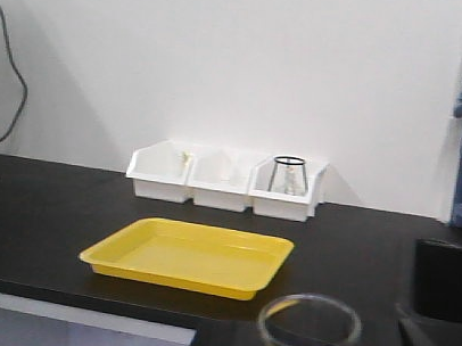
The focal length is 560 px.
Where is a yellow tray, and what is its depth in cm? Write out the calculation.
Position in the image: (220, 262)
Edges: (103, 241), (275, 271)
Span in pixels = √((275 - 103)² + (271 - 241)²) = 175 px
Actual span ≈ 33.2 cm
Depth = focal length · actual span / span in pixels = 560 · 33.2 / 175 = 106.2 cm
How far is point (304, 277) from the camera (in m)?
1.048
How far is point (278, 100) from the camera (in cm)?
151.8
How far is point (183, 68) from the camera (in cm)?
154.7
